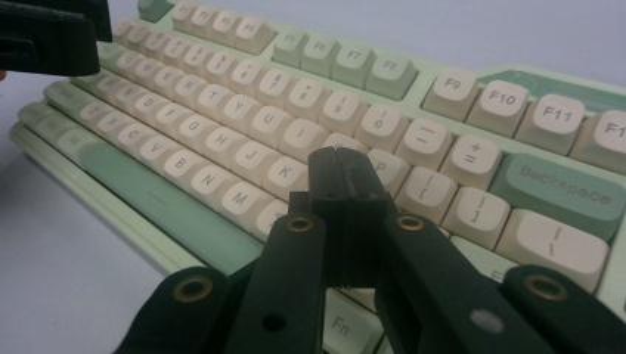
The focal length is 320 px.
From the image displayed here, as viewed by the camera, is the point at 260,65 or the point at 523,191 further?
the point at 260,65

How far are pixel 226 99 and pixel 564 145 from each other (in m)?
0.145

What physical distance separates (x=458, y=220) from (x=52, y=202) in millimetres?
213

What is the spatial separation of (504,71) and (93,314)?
214 mm

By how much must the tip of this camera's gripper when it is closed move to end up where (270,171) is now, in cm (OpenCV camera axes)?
(-2.6, -0.9, 2.1)

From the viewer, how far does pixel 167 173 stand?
14.5 cm

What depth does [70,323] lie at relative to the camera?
5.72 inches

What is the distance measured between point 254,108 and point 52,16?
0.087 metres

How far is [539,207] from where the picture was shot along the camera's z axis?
10.6 cm

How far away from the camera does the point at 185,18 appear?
0.198 meters

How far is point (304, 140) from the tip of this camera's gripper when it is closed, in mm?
35

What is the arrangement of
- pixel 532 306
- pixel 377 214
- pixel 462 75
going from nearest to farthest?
pixel 532 306 < pixel 377 214 < pixel 462 75

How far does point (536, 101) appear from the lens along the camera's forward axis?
0.390ft

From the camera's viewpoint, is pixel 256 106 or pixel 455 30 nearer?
pixel 256 106

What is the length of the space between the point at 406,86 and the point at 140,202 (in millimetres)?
129

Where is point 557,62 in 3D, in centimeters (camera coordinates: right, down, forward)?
(13.6, -6.4, 17.7)

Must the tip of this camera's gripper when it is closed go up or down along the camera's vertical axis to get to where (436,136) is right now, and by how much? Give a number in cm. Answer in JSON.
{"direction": "up", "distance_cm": 2.2}

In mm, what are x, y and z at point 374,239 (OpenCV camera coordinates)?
(15, 15, 77)

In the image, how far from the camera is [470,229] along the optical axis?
10.8 cm

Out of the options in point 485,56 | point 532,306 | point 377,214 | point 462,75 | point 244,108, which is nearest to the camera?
point 532,306

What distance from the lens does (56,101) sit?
18.7 centimetres

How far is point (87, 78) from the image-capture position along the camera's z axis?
0.192 meters

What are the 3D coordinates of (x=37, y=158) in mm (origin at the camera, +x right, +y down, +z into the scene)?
(-154, -10, 178)

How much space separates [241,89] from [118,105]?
7.6 centimetres

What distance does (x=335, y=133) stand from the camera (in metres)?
0.136

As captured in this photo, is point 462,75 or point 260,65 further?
point 260,65

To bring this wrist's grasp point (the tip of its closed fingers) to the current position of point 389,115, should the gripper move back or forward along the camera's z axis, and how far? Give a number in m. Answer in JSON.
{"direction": "forward", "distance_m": 0.019}
